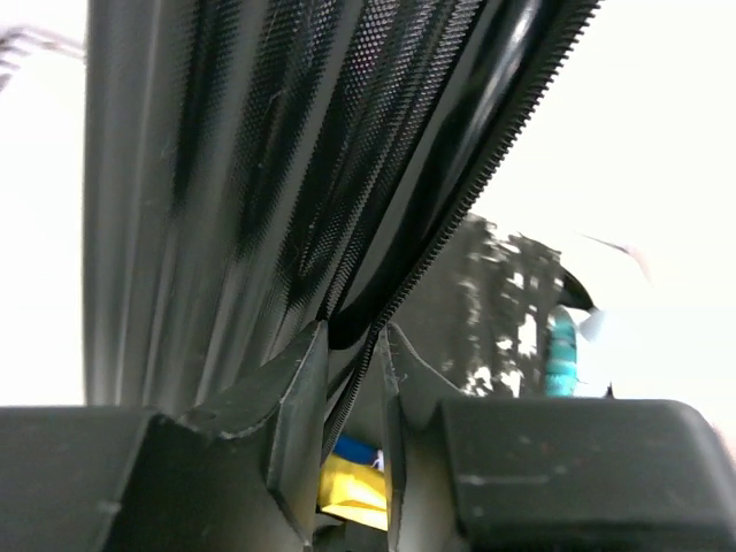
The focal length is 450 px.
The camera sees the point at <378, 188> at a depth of 12.5 cm.
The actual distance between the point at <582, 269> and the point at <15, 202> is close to 84.7 cm.
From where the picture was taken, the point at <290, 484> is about 9.3 cm away.
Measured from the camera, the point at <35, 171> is 45.1 cm away.
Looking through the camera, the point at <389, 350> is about 11.6 cm away.
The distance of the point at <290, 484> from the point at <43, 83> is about 62.4 cm.
